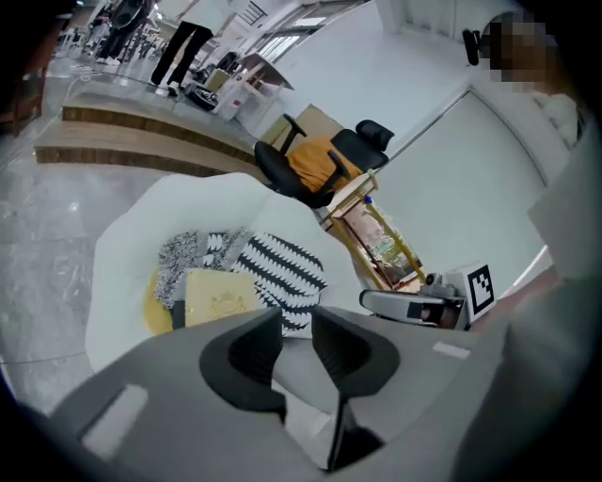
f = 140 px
Q1. The surface at (381, 148) or the surface at (419, 300): which one is nearer the camera? Tell me briefly.
A1. Should be the surface at (419, 300).

Q2. In this picture, how far from the camera is the black office chair at pixel (356, 149), in cm? Roughly is fine. Tell me briefly.
A2. Close to 95 centimetres.

Q3. Which one is more in the foreground, the surface at (248, 109) or the surface at (375, 147)? Tell me briefly.
A3. The surface at (375, 147) is the nearer one.

Q4. So is the surface at (277, 221) further from the camera than 30 centimetres, would you say? True or false?
A4. true

Q5. Distance, the surface at (360, 163) to the black office chair at pixel (356, 149), in cm? Roughly is fine. Tell me briefly.
A5. Roughly 16 centimetres in a straight line.

